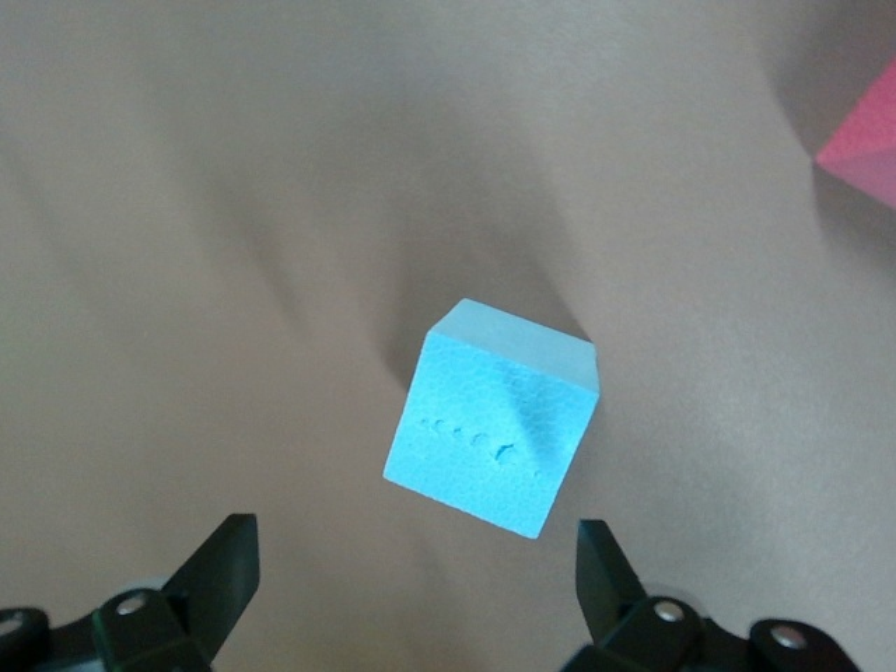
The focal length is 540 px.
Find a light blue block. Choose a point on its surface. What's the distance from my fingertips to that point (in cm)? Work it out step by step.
Where the fingertips would meet: at (418, 547), depth ≈ 16.4 cm
Light blue block: at (506, 388), depth ≈ 17.8 cm
Forward = object depth − fingertip depth = 17.8 − 16.4 = 1.4 cm
Right of the fingertips ≈ 2.8 cm
Down from the fingertips ≈ -4.7 cm
Straight-line distance = √(forward² + right² + down²) = √(1.4² + 2.8² + (-4.7)²) = 5.6 cm
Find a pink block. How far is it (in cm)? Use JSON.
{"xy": [860, 153], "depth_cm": 16.3}
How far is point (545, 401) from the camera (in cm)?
17.6
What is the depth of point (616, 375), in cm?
23.0
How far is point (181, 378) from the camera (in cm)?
27.8
